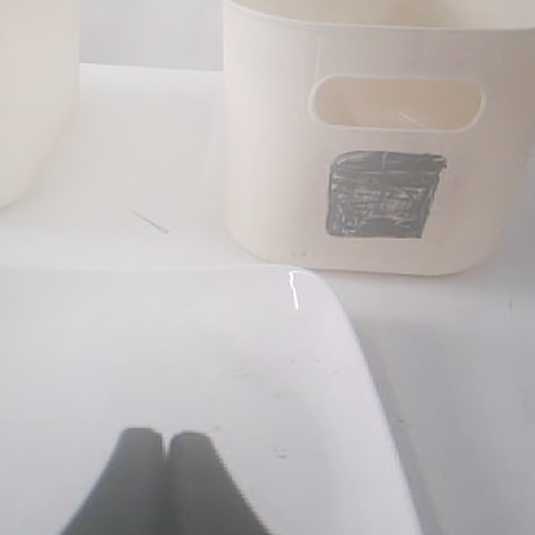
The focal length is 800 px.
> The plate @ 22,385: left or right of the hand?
My answer: left.
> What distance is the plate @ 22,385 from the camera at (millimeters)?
Somewhere near 394 mm.
